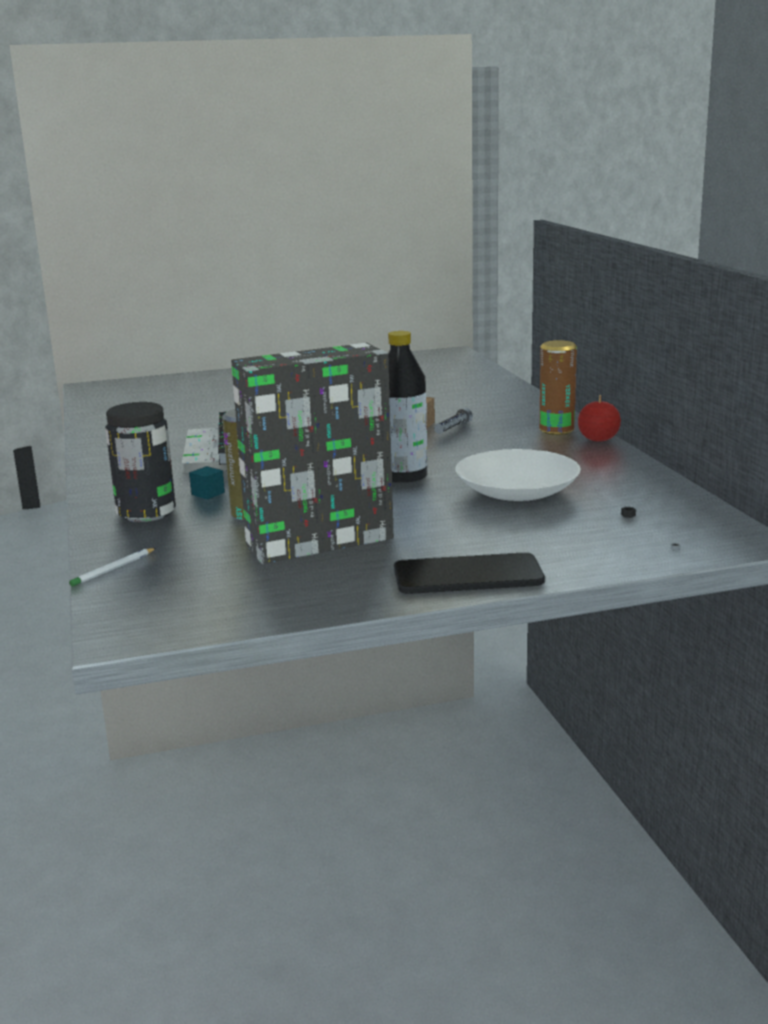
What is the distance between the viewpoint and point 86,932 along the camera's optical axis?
1.878m

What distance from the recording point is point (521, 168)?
4.661m

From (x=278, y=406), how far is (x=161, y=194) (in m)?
0.967

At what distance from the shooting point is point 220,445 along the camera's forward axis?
1.571m

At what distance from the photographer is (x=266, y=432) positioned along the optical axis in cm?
120.6

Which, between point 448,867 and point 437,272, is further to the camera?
point 437,272

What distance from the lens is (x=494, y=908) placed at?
6.237ft

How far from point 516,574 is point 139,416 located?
49.7 cm

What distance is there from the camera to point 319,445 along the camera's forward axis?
4.056 ft

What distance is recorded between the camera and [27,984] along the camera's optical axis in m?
1.773

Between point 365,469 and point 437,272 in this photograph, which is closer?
point 365,469

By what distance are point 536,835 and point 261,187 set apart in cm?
130.4

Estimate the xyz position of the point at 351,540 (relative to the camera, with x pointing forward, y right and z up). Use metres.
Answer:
(1.291, -0.038, -0.033)

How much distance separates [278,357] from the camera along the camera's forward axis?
1227 millimetres

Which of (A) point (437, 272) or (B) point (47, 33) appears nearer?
(A) point (437, 272)

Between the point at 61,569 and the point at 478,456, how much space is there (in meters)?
2.136

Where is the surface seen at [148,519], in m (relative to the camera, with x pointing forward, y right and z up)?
(1.389, -0.293, -0.009)
